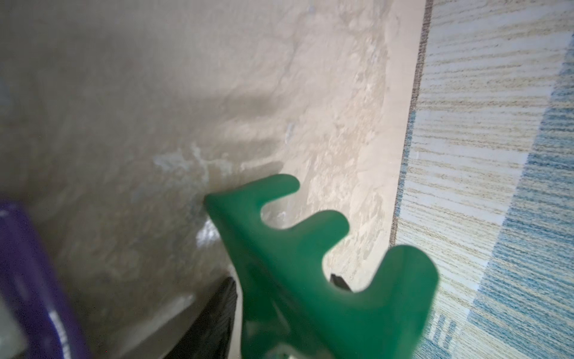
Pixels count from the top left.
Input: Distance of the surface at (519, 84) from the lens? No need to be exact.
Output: 21 centimetres
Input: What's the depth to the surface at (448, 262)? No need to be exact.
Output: 30 centimetres
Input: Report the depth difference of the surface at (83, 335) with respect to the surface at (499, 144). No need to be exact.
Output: -17 centimetres
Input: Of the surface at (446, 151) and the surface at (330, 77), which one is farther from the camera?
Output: The surface at (446, 151)
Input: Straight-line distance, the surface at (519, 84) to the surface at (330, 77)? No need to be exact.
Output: 24 centimetres
